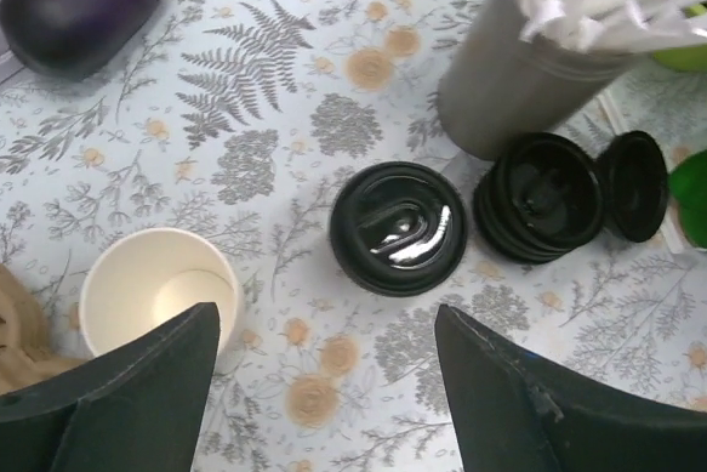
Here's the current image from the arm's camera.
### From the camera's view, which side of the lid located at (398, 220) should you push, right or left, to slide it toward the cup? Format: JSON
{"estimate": "right"}

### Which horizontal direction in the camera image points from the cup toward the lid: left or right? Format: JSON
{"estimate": "right"}

